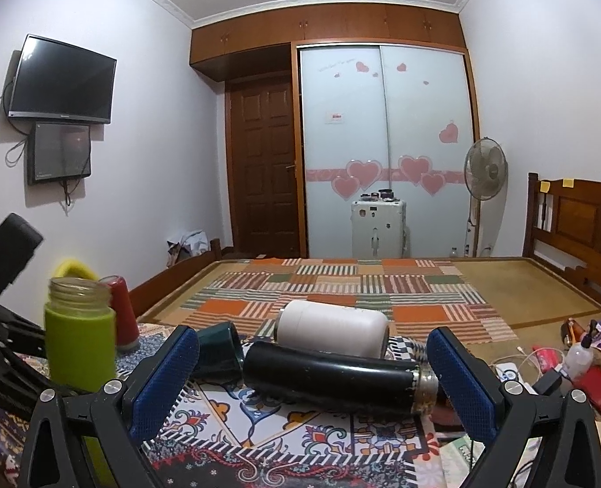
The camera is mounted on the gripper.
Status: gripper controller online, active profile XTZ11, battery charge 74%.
What distance separates the black flask at (333,374) from the camera? Use cm. Just the number.
Answer: 24.4
Under 19 centimeters from the camera, the dark teal cup at (219,353)? (yes/no)
Answer: No
Depth-wise, which is further back, the point at (193,257) or the patterned tablecloth at (311,442)?
Answer: point at (193,257)
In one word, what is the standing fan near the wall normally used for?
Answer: Cooling
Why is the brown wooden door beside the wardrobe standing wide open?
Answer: The brown wooden door is not wide open; it is closed.
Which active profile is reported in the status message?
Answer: XTZ11
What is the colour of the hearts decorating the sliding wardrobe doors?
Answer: Pink
